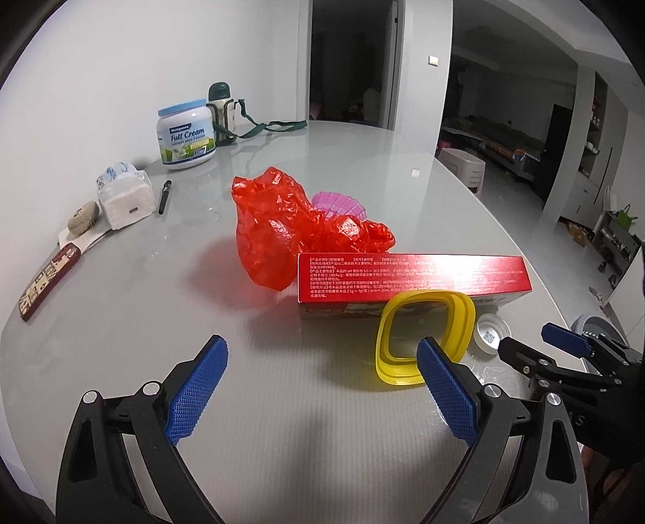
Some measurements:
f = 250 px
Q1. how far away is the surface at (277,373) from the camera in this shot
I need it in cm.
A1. around 16.5cm

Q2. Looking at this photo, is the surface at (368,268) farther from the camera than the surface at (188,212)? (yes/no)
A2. no

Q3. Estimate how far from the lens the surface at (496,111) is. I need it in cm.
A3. around 388.4cm

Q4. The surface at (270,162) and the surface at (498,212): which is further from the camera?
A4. the surface at (498,212)

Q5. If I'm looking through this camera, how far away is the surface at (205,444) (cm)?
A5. around 11.9cm

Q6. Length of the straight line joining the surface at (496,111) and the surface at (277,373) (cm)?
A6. around 680.1cm

